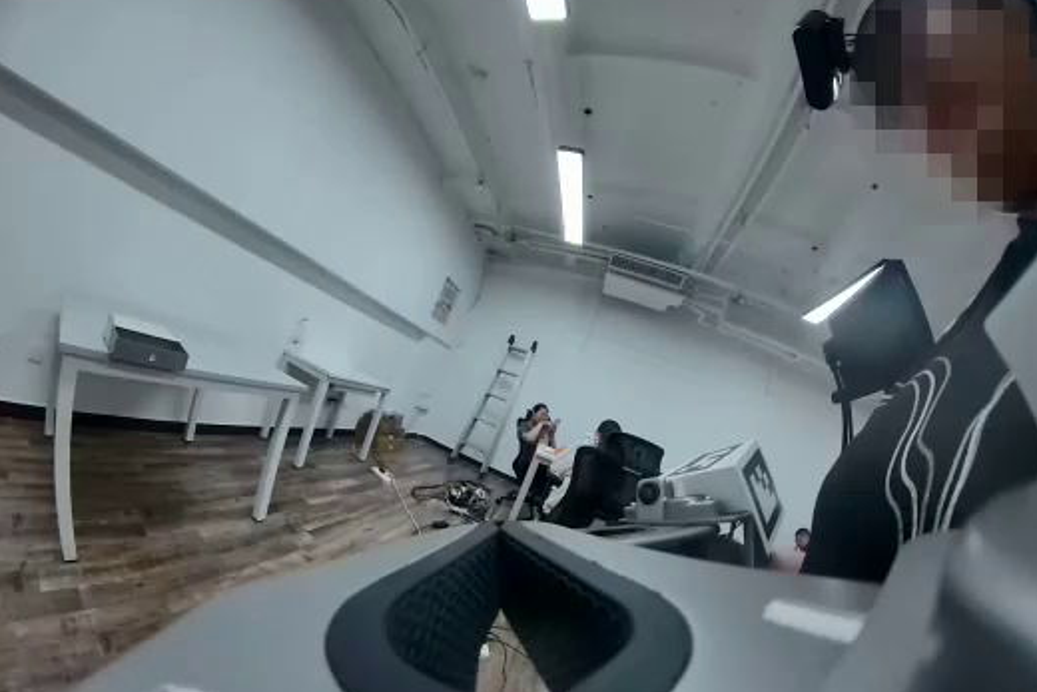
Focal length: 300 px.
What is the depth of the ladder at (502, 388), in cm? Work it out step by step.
Real size ≈ 157.7 cm
Edge pixels: (473, 451), (522, 347)
Apparent size = √((522 − 473)² + (451 − 347)²) = 115 px
Distance from the camera = focal length × real size ÷ apparent size = 300 × 157.7 ÷ 115 = 411.4 cm
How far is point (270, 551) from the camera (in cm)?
106.0
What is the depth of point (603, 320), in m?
3.912
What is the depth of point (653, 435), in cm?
352.3
